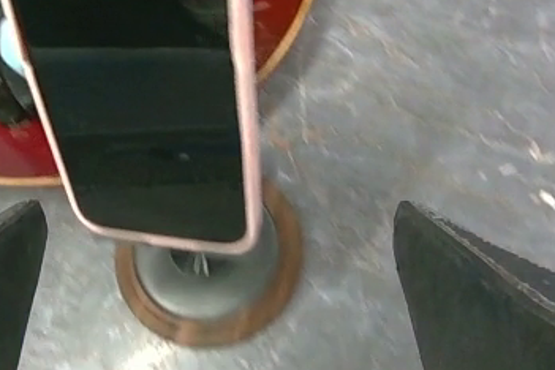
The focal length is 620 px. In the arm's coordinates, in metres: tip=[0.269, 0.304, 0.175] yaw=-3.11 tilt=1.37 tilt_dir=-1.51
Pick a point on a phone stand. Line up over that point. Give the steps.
Phone stand: pixel (195, 298)
Spot straight below the gripper: (269, 342)
Offset right in the picture ≈ -0.033 m
Offset up in the picture ≈ 0.019 m
Picture right, in the arm's axes = (cos(yaw), sin(yaw)) = (cos(-3.11), sin(-3.11)) = (-1.000, -0.032)
Picture up, in the arm's axes = (-sin(yaw), cos(yaw)) = (0.032, -1.000)
Move = offset right · picture right + offset up · picture up = -0.033 · (-1.000, -0.032) + 0.019 · (0.032, -1.000) = (0.034, -0.018) m
Target = tip + move = (0.269, 0.304) + (0.034, -0.018) = (0.303, 0.286) m
Length of the move = √(0.034² + (-0.018)²) = 0.038 m
Lined up already (within 0.02 m)? 0.038 ≥ 0.02, so no
